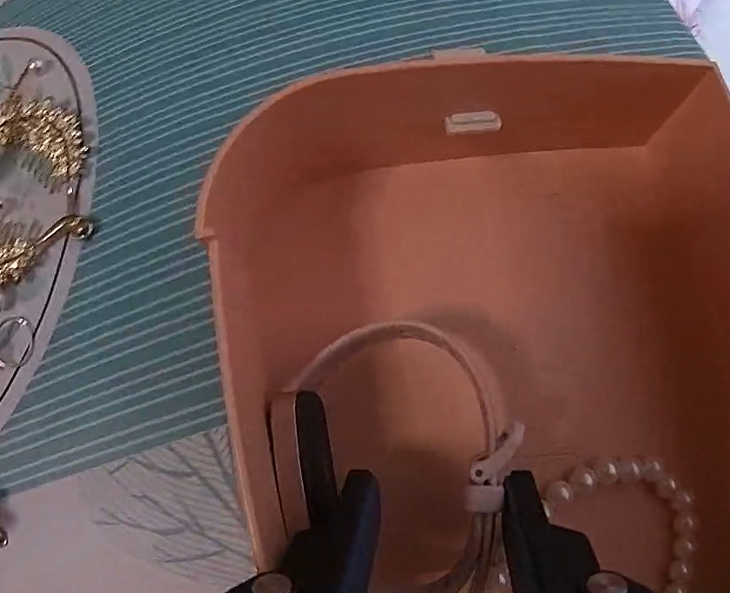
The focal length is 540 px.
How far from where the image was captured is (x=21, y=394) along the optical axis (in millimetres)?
147

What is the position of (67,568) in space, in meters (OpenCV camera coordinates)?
(-0.097, 0.081, 0.133)

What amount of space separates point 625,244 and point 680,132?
0.039m

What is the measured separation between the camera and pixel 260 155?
123mm

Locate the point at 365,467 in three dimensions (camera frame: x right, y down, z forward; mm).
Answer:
(0, 44, 135)

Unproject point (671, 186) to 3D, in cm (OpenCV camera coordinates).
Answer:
(9.2, -3.6, 14.1)

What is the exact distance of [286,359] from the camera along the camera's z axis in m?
0.140

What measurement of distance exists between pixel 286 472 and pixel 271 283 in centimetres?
5.5

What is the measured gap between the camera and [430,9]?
0.176 m

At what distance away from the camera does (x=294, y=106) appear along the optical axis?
11.5 centimetres

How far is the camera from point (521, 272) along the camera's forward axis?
14.5 cm

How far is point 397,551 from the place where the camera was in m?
0.129

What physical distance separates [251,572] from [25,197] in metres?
0.149

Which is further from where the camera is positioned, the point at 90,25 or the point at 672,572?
the point at 90,25

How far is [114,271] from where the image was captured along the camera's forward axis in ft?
0.509

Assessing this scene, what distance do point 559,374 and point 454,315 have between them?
0.110ft

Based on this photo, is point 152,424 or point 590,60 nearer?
point 590,60

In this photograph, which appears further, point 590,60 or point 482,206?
point 482,206

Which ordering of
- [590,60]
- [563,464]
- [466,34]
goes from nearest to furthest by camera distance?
1. [590,60]
2. [563,464]
3. [466,34]

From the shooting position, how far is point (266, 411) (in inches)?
4.69

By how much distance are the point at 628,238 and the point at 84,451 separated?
0.583 ft

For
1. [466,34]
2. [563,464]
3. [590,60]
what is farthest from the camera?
[466,34]

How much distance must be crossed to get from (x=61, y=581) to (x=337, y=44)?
199 mm
